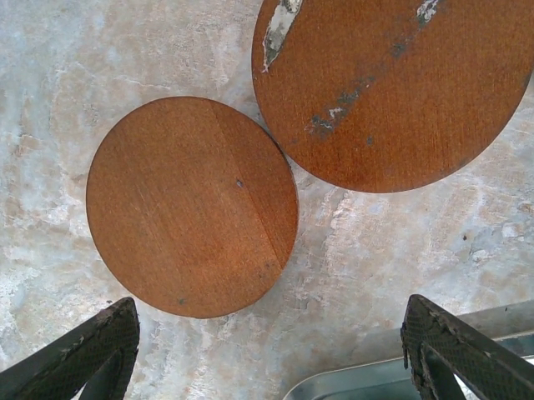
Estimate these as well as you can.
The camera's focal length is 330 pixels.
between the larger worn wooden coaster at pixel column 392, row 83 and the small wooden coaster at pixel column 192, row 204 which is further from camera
the small wooden coaster
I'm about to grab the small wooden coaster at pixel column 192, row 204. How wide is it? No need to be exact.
11cm
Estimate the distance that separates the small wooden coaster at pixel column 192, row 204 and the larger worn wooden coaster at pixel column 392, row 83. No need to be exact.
10cm
